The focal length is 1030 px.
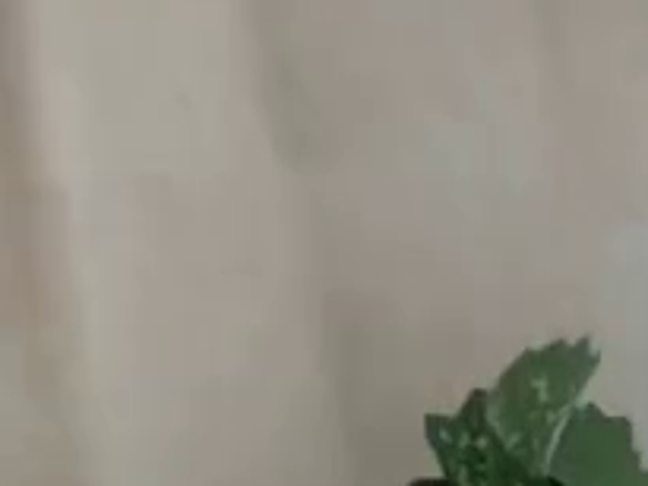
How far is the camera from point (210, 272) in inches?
7.34

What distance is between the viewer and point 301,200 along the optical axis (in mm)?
186

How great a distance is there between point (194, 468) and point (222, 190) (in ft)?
0.165

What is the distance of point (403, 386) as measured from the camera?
17.8 centimetres

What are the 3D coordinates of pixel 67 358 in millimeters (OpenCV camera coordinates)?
(-47, 21, 189)

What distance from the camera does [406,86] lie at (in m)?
0.185

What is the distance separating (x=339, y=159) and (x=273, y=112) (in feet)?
0.049

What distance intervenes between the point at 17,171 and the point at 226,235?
0.042 m

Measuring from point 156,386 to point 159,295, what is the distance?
0.65 inches

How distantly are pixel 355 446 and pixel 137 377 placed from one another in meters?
0.042

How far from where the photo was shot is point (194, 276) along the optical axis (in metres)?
0.187

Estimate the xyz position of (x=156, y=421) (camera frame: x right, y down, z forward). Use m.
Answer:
(-0.030, 0.033, 0.185)

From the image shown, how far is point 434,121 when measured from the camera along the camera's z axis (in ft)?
0.602

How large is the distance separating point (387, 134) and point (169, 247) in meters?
0.044

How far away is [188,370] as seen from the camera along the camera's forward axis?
0.607 feet

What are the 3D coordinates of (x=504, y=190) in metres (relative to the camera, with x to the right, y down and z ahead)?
(0.032, -0.009, 0.180)

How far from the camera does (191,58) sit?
0.631ft

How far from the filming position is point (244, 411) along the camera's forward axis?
0.182 metres
